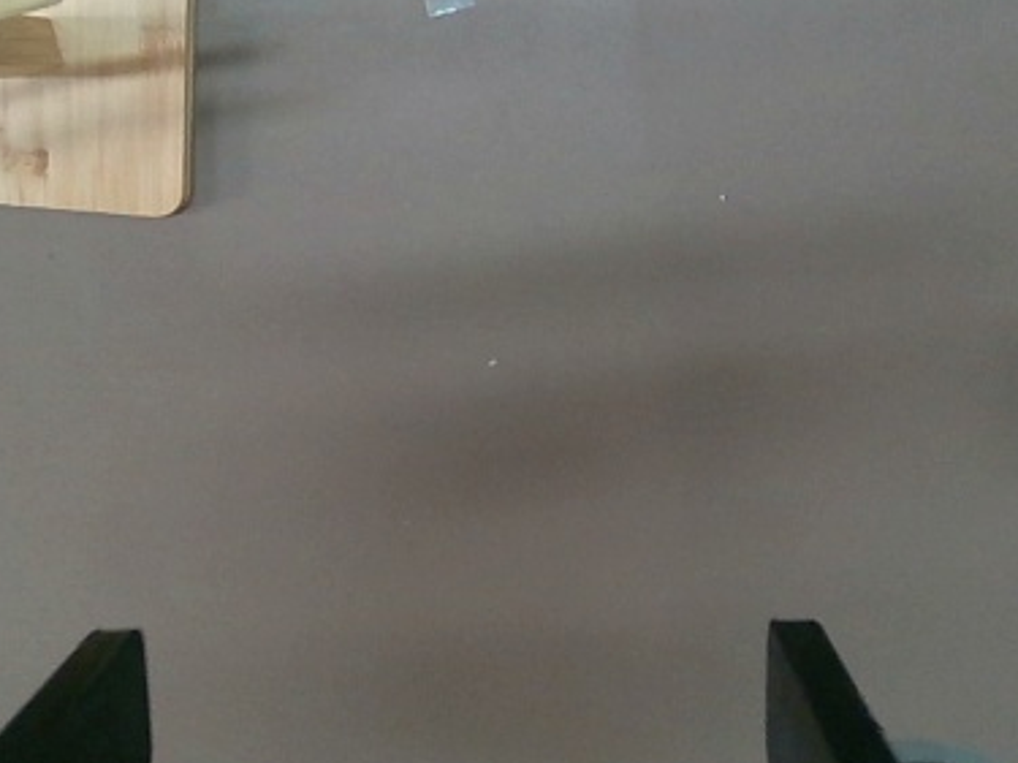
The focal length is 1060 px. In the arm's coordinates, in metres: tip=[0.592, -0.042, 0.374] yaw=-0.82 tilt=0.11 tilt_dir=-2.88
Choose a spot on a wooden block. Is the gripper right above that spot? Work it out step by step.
Wooden block: at (96, 137)
Going straight down, the gripper lands at: (548, 234)
Error right in the picture ≈ -0.228 m
Error up in the picture ≈ 0.054 m
Picture right, in the arm's axes = (cos(yaw), sin(yaw)) = (cos(-0.82), sin(-0.82)) = (0.682, -0.731)
Picture up, in the arm's axes = (-sin(yaw), cos(yaw)) = (0.731, 0.682)
Move = error right · picture right + error up · picture up = -0.228 · (0.682, -0.731) + 0.054 · (0.731, 0.682) = (-0.116, 0.203) m
Target = tip + move = (0.592, -0.042) + (-0.116, 0.203) = (0.476, 0.161) m
Length of the move = √((-0.116)² + 0.203²) = 0.234 m
Lined up (within 0.02 m)? 0.234 ≥ 0.02, so no
